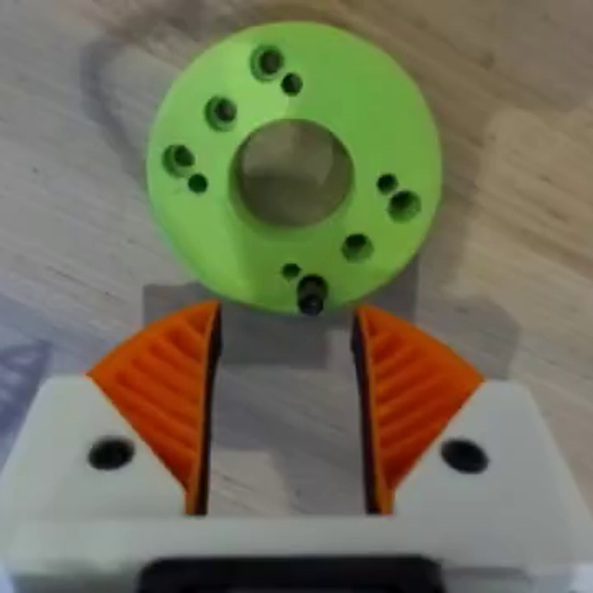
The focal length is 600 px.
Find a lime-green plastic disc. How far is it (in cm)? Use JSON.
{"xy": [290, 71], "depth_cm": 16.9}
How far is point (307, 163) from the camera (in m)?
0.196
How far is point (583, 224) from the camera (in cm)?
20.0
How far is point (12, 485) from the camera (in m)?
0.111
